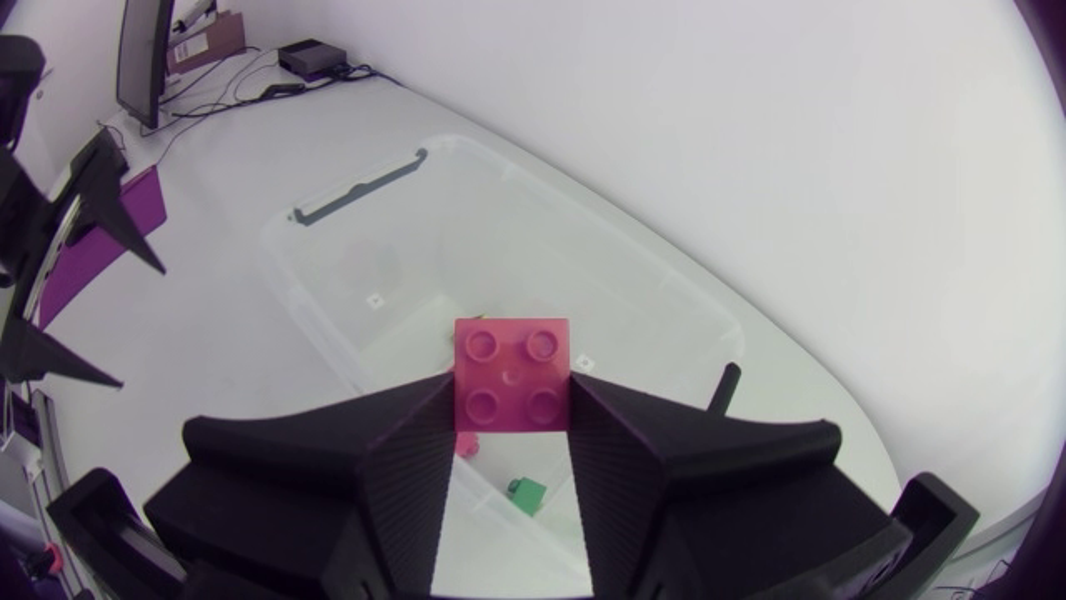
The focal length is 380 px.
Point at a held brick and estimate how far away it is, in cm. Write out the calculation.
Pixel: (512, 359)
Opposite edges: (455, 375), (568, 375)
Apparent span = 568 - 455 = 113 px
True span ~ 2.9 cm
Depth = focal length * true span / apparent span = 380 * 2.9 / 113 = 9.8 cm
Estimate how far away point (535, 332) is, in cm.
9.7
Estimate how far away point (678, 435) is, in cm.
5.1
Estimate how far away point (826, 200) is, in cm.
35.4
